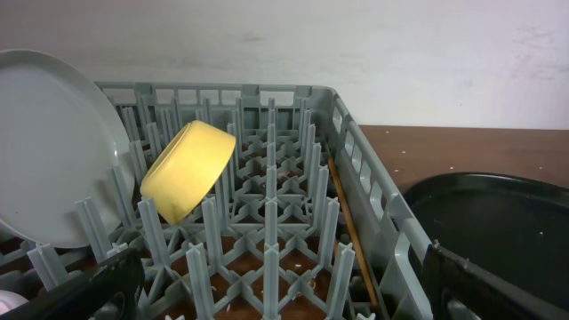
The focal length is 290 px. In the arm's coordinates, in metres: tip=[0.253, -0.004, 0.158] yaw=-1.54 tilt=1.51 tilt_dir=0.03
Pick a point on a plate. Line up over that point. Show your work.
Plate: at (49, 151)
Where the gripper would land: below the picture
Offset right in the picture ≈ -0.240 m
Offset up in the picture ≈ 0.190 m
Picture right, in the arm's axes = (cos(yaw), sin(yaw)) = (cos(-1.54), sin(-1.54)) = (0.031, -1.000)
Picture up, in the arm's axes = (-sin(yaw), cos(yaw)) = (1.000, 0.031)
Move = offset right * picture right + offset up * picture up = -0.240 * (0.031, -1.000) + 0.190 * (1.000, 0.031) = (0.183, 0.246) m
Goal = tip + move = (0.253, -0.004) + (0.183, 0.246) = (0.436, 0.242) m
Distance to move = sqrt(0.183^2 + 0.246^2) = 0.307 m
Lined up to begin with (within 0.02 m)? 0.307 >= 0.02, so no
